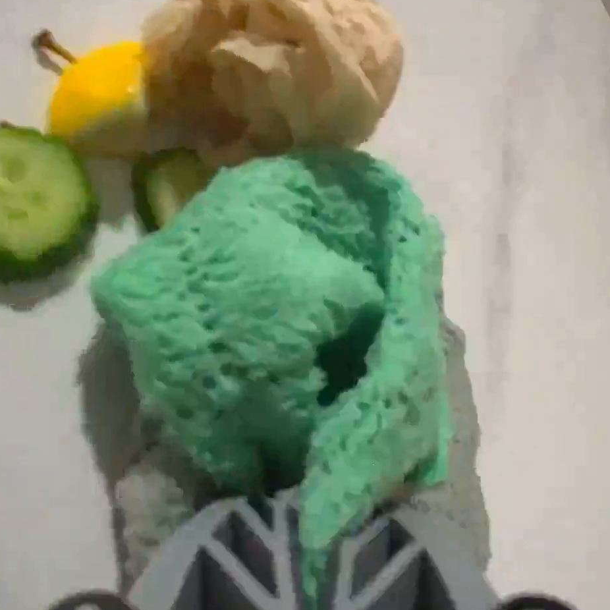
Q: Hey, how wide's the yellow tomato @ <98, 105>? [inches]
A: ~0.6in
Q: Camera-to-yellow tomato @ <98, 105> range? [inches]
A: ~4.3in
